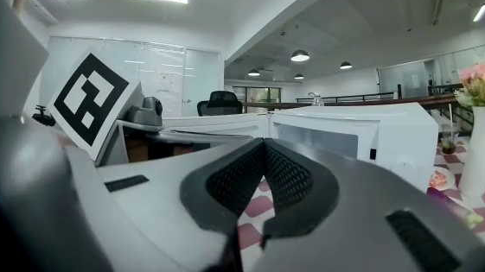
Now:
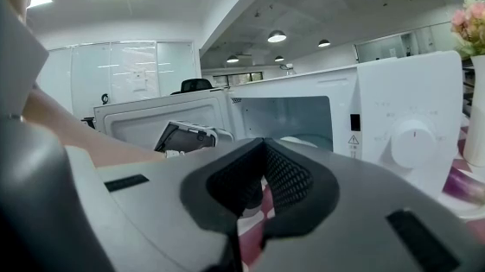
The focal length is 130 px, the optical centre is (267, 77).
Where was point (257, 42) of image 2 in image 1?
[279, 59]
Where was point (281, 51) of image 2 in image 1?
[302, 69]
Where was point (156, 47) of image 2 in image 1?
[185, 53]
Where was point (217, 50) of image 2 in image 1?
[240, 62]
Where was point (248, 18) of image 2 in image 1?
[274, 36]
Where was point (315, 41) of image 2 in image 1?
[337, 62]
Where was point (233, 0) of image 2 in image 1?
[264, 20]
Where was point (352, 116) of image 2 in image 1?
[371, 150]
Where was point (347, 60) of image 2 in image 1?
[368, 83]
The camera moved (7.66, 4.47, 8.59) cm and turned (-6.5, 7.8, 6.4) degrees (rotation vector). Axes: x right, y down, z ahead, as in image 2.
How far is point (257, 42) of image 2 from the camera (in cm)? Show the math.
In image 1: (279, 59)
Lens distortion: small
With the camera's turn undone = (279, 59) rotated by (6.5, -7.8, -6.4) degrees = (258, 43)
Disparity in x = 258 - 257 = 1 px, too small to triangulate
Estimated depth: about 549.4 cm
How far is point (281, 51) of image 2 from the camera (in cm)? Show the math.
In image 1: (302, 69)
Lens distortion: small
With the camera's turn undone = (302, 69) rotated by (6.5, -7.8, -6.4) degrees = (282, 52)
Disparity in x = 282 - 281 = 1 px, too small to triangulate
Estimated depth: about 588.6 cm
